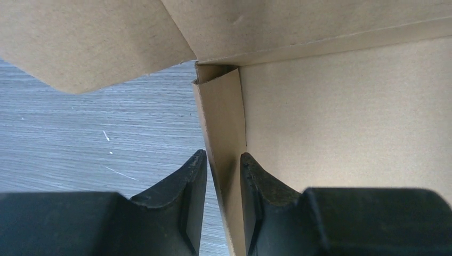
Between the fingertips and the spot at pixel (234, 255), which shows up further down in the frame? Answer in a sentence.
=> In the frame, the spot at pixel (234, 255) appears further down.
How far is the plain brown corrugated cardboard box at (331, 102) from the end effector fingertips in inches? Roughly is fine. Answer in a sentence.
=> The plain brown corrugated cardboard box lies roughly 3 inches from the fingertips.
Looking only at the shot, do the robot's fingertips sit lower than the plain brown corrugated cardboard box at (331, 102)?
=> Yes.
